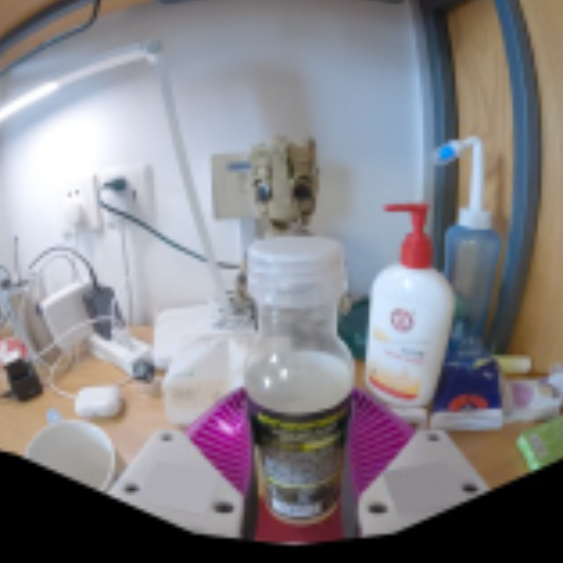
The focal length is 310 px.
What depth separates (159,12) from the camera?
0.315 metres

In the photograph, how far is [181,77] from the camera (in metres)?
0.370

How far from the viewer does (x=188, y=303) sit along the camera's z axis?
51.3cm

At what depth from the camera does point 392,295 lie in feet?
0.839

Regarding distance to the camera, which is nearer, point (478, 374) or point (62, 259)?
point (478, 374)

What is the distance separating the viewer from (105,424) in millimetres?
291

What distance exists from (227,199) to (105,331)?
26.7 centimetres

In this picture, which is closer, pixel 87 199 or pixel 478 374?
pixel 478 374

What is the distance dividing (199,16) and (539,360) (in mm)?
665

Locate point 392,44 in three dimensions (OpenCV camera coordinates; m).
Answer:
(0.170, -0.365, 0.358)

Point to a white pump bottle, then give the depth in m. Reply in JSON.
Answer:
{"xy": [414, 320], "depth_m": 0.249}

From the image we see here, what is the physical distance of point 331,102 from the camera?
39.7 centimetres

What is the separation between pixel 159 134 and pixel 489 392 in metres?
0.542

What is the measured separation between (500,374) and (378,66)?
1.493 ft

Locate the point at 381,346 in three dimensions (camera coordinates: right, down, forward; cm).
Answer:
(9.3, 6.2, 28.0)

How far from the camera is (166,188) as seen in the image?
0.438 m

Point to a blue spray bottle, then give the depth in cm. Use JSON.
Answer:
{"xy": [467, 220], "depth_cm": 29.9}

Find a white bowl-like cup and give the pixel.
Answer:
(73, 450)

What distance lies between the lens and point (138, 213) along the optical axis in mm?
447

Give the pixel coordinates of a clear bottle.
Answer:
(299, 363)

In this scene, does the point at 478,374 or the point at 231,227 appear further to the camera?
the point at 231,227
